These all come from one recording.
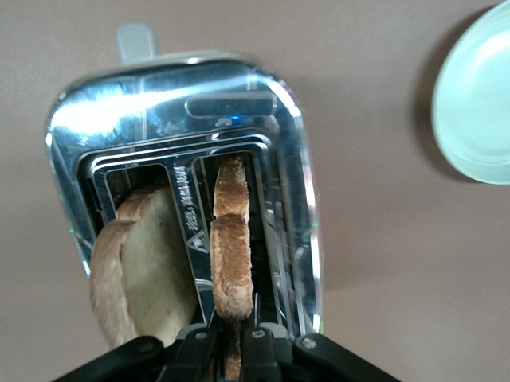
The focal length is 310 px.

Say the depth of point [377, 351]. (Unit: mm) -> Around 464 millimetres.
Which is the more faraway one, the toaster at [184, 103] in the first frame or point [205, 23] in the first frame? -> I'd go with point [205, 23] in the first frame.
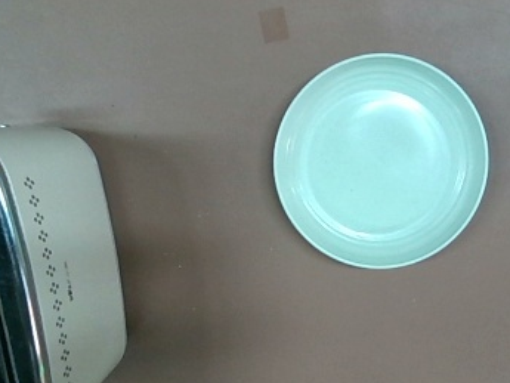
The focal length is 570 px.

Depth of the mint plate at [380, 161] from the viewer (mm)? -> I'd estimate 539 millimetres.
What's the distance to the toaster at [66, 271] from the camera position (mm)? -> That's 458 millimetres.
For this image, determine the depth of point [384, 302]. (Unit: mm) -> I'd say 562 millimetres.
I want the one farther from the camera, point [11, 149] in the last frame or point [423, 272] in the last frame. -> My answer is point [423, 272] in the last frame.
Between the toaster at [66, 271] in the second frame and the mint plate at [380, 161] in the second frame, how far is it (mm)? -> About 292 millimetres apart.
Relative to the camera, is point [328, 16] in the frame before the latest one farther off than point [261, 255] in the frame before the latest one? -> yes
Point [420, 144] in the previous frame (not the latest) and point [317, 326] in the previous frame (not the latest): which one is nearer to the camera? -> Point [317, 326] in the previous frame (not the latest), I think.
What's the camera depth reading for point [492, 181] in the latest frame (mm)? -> Looks like 537 millimetres.
